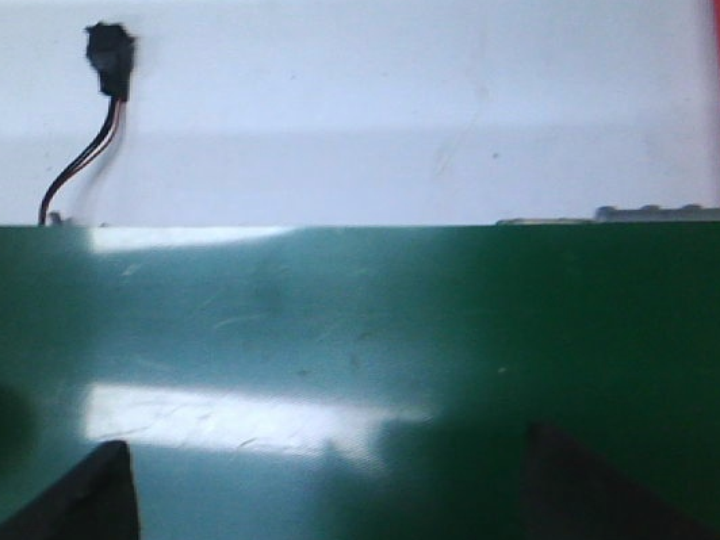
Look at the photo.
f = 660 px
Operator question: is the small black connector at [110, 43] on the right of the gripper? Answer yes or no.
no
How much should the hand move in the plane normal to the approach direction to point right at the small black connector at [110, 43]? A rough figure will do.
left 4 inches, up 3 inches
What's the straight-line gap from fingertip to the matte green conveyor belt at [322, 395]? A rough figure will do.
5 inches
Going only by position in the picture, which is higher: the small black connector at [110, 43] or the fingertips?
the small black connector at [110, 43]
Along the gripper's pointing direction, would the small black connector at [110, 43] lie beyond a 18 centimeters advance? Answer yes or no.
yes
